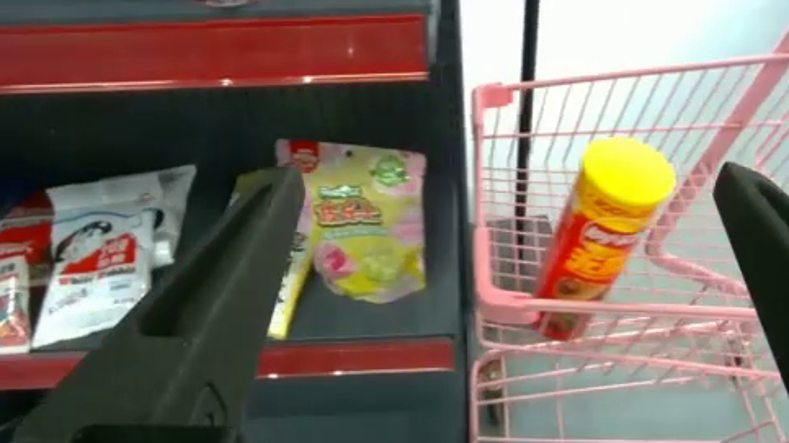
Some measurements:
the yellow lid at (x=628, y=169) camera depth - 41.0 centimetres
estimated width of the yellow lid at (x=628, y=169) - 7.1 centimetres
